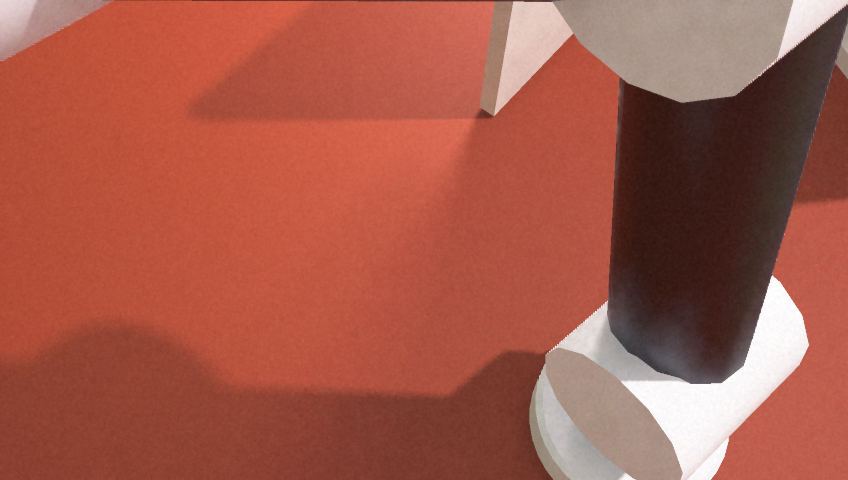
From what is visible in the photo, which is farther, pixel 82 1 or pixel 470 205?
pixel 470 205

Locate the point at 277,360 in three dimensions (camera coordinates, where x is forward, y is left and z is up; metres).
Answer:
(0.568, 0.098, -0.080)

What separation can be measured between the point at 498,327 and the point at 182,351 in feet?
0.701

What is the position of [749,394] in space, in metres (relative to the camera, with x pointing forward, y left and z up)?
(0.416, -0.159, -0.076)

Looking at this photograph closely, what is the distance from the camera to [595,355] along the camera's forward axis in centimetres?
40.9

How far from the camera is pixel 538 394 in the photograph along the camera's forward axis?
0.528 meters

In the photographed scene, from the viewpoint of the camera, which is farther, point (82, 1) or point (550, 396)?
point (550, 396)

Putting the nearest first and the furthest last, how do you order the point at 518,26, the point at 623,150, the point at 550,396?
the point at 623,150, the point at 550,396, the point at 518,26

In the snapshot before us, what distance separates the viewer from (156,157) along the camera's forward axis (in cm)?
64.2

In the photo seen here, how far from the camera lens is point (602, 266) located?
23.98 inches

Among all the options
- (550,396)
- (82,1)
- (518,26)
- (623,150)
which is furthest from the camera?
(518,26)

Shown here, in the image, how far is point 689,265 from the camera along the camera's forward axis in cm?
33.3

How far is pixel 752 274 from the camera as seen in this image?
34.0cm

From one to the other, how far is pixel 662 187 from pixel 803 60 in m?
0.069

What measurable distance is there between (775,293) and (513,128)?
28.8 cm

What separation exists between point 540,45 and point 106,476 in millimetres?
433

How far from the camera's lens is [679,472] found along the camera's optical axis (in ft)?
1.327

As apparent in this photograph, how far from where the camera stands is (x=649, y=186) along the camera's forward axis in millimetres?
313

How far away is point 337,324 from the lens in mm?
582

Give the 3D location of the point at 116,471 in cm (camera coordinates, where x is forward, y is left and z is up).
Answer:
(53.0, 19.2, -14.4)

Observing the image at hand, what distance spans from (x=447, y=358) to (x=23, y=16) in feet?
1.186

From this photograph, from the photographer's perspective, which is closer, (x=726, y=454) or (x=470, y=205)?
(x=726, y=454)
